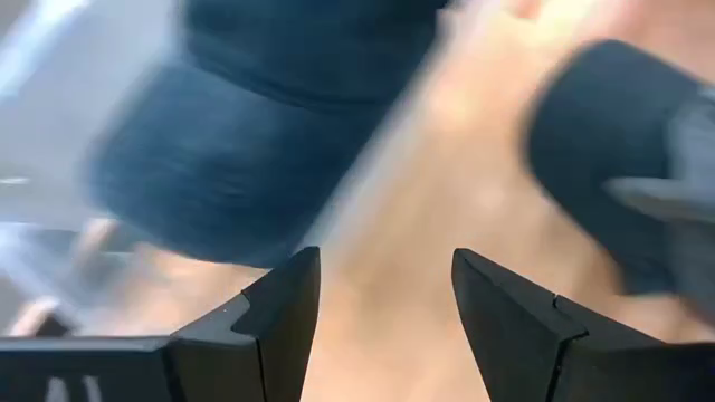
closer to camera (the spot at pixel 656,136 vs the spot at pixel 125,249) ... The spot at pixel 656,136.
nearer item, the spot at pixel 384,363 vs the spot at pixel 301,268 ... The spot at pixel 301,268.
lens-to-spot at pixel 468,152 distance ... 30.5 cm.
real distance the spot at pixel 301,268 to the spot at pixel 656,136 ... 26.7 cm.
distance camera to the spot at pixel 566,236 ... 28.7 cm.
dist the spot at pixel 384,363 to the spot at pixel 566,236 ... 17.6 cm.
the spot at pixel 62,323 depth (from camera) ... 29.2 cm.
